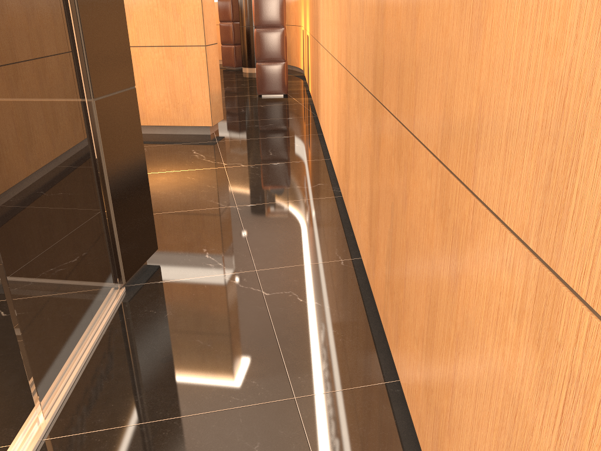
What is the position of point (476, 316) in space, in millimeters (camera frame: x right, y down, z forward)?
(340, 175, 1003)

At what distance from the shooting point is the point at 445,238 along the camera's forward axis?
47.0 inches

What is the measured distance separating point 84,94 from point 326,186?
7.08ft

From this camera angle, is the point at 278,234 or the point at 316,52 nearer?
the point at 278,234

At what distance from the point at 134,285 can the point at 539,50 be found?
2292 mm

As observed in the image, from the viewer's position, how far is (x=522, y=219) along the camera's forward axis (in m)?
0.79

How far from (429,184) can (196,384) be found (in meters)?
1.16

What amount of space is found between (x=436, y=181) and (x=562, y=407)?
659 millimetres

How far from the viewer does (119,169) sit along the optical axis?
2.42 meters

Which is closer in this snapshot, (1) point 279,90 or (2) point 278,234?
(2) point 278,234

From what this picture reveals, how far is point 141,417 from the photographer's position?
177 cm

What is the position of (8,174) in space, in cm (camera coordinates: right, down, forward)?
(-87, -15, 156)

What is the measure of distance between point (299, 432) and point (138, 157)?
5.22 ft

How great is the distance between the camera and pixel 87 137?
2177mm

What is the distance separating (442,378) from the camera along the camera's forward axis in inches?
49.3

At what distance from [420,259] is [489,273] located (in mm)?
497

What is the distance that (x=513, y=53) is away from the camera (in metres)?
0.81

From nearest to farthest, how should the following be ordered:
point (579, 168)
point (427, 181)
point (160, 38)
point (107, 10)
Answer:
point (579, 168) < point (427, 181) < point (107, 10) < point (160, 38)

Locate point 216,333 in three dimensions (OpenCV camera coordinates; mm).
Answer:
(-359, 459, 2220)

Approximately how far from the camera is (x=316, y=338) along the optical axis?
2170 mm

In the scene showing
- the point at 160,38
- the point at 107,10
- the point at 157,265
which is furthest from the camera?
the point at 160,38

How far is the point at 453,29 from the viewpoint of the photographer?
1.09m

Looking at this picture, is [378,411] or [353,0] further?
[353,0]
